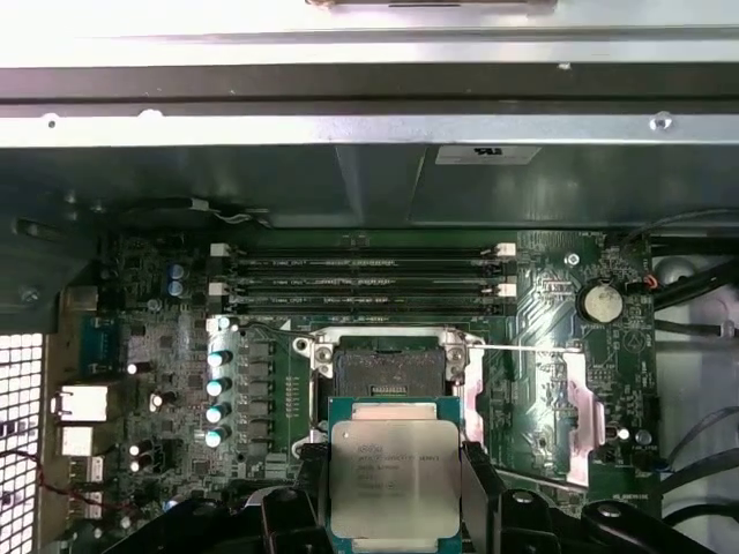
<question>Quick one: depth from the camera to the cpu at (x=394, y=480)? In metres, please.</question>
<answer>It's about 0.150 metres away.</answer>
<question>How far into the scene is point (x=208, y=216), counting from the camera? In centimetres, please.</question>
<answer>It's 22.9 centimetres away.</answer>
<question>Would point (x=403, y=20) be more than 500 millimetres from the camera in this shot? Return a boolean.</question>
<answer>False</answer>
